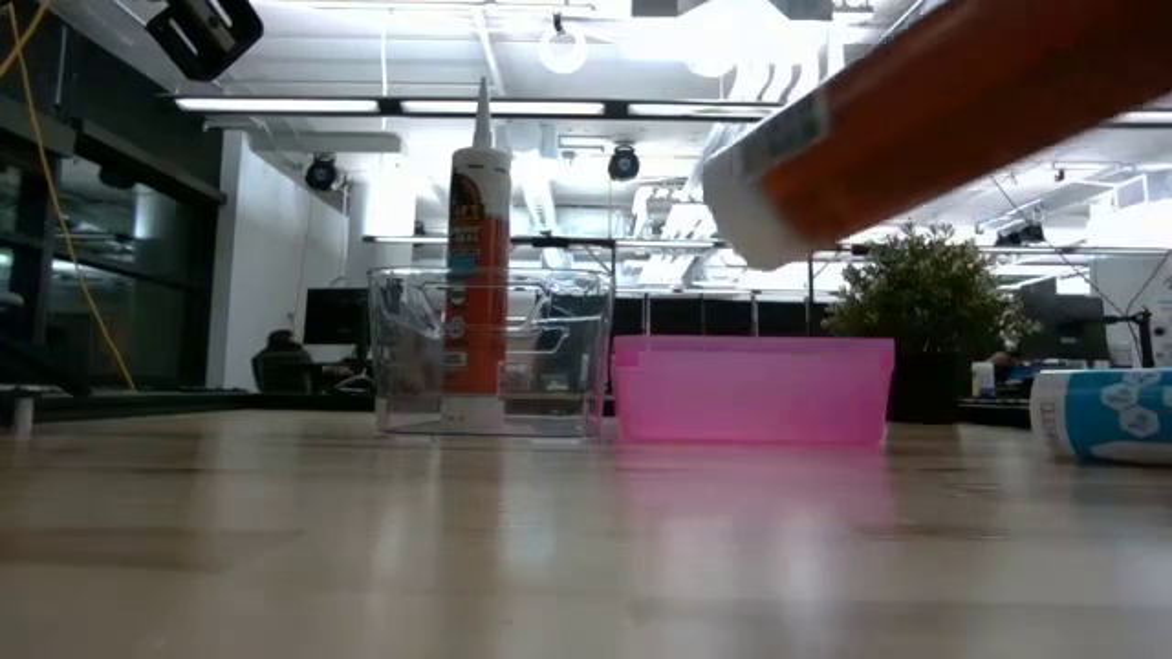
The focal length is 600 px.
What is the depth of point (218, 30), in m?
0.338
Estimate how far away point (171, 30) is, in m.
0.311
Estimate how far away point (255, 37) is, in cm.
35.2
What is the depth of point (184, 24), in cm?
33.2
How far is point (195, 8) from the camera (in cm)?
32.8
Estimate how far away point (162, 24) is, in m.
0.309
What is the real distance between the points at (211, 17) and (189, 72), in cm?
3.3
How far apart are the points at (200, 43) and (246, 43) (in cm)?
2.4
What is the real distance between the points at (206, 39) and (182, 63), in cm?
2.6
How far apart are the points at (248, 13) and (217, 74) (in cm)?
5.1
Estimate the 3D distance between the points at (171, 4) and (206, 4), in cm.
1.7
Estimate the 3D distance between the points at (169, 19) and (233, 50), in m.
0.031
